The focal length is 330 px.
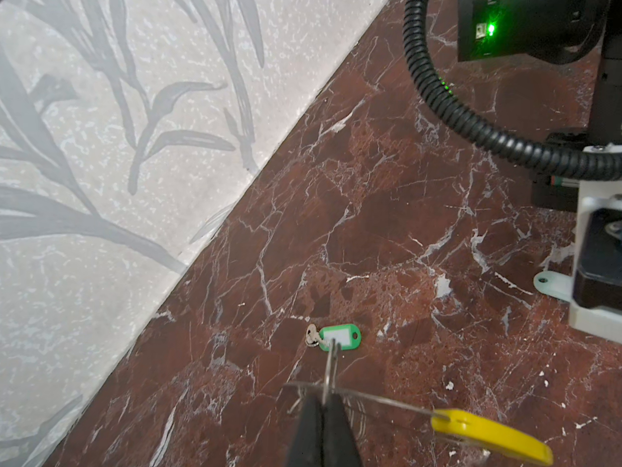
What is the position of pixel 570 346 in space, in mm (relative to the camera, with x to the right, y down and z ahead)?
(184, 74, 231)

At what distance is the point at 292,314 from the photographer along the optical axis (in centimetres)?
39.0

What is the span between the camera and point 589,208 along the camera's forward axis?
13.8cm

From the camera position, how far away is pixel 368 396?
0.941 ft

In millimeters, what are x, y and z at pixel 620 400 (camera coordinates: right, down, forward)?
(195, 98, 205)

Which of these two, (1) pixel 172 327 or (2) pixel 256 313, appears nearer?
(2) pixel 256 313

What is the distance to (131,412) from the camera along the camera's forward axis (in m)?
0.47

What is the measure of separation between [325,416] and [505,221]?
28.0cm

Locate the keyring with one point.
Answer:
(489, 436)

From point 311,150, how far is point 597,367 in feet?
1.35

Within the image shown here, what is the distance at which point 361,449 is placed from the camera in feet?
0.93

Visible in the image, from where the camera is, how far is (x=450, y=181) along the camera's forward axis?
349 mm

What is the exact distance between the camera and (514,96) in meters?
0.35

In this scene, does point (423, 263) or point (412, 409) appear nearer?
point (412, 409)

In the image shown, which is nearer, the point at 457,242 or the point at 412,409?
the point at 412,409

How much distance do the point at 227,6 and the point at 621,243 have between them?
54.9 cm

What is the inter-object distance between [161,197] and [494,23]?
0.50 metres

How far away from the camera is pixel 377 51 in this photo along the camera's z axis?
0.54 meters
